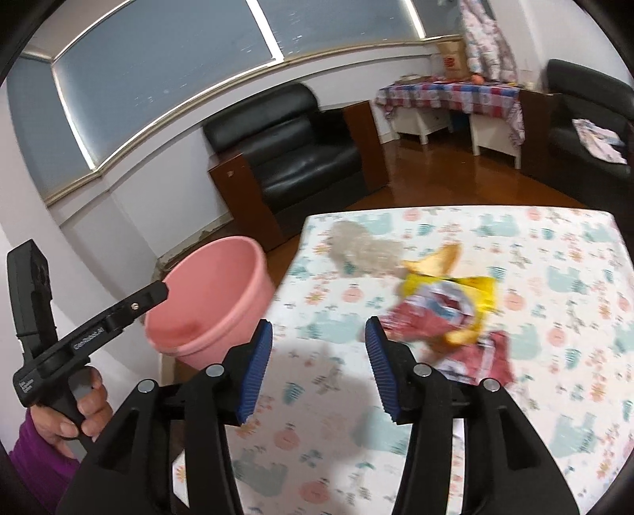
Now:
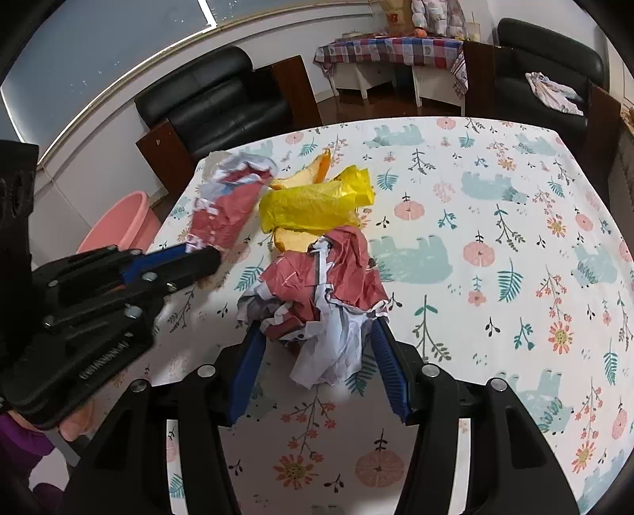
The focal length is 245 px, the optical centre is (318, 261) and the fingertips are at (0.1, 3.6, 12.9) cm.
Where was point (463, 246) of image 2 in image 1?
[548, 331]
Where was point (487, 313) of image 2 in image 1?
[559, 379]
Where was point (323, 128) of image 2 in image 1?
[438, 210]
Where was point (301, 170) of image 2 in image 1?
[428, 255]
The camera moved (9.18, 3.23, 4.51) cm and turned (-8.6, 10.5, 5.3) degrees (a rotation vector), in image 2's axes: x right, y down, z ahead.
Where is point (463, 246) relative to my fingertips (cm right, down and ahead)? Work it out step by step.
Same point in image 1: (548, 331)
Lens distortion: too large to triangulate
Depth by eye ≈ 14.1 cm
Right of the camera ≈ 9.6 cm
Down from the camera ≈ -1.0 cm
From the fingertips = (right, down, depth) - fingertips = (9.6, -1.0, 14.1) - (0.1, 3.6, 12.9) = (9.5, -4.6, 1.2) cm
If I closed now, would that point be between the fingertips? no
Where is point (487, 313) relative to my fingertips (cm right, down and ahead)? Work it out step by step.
Same point in image 1: (559, 379)
Lens distortion: too large to triangulate
Depth by eye ≈ 11.2 cm
Right of the camera ≈ 9.6 cm
Down from the camera ≈ 3.0 cm
From the fingertips = (right, down, depth) - fingertips = (9.6, 3.0, 11.2) - (0.1, 3.6, 12.9) = (9.5, -0.6, -1.7) cm
If I closed now, would that point be between the fingertips? no
